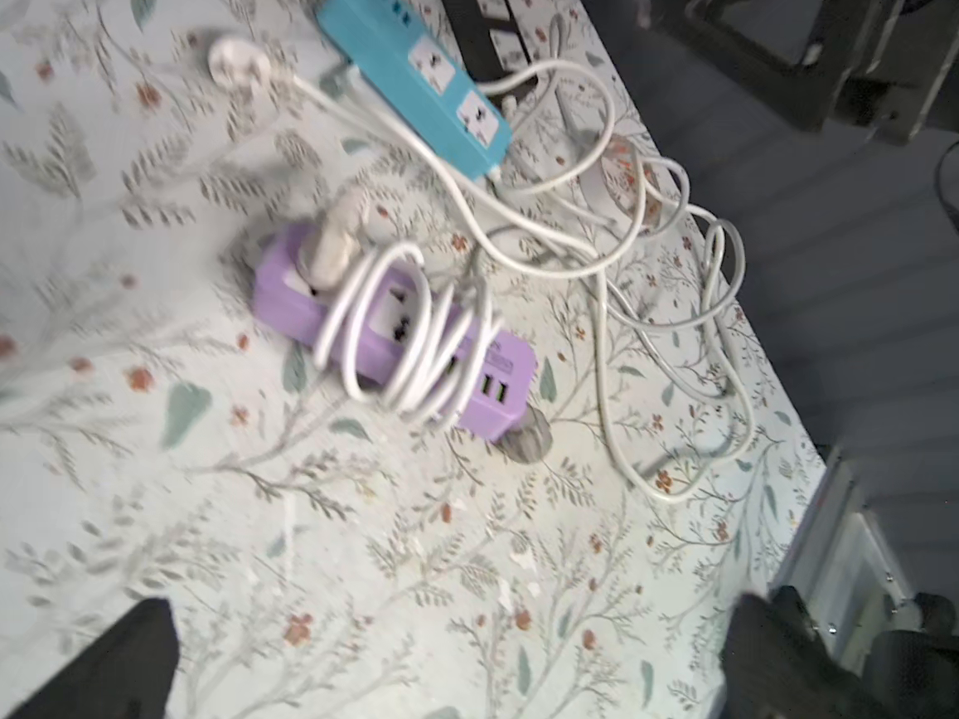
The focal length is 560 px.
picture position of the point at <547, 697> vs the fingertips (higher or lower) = lower
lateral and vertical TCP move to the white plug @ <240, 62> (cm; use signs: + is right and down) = (-12.2, -6.1)
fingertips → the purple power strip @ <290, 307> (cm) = 21.6
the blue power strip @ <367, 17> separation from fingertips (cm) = 36.6
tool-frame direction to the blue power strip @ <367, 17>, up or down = up
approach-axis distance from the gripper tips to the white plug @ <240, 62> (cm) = 29.3
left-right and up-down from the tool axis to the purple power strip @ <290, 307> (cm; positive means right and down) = (-8.1, 4.2)
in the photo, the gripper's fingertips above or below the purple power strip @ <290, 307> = below
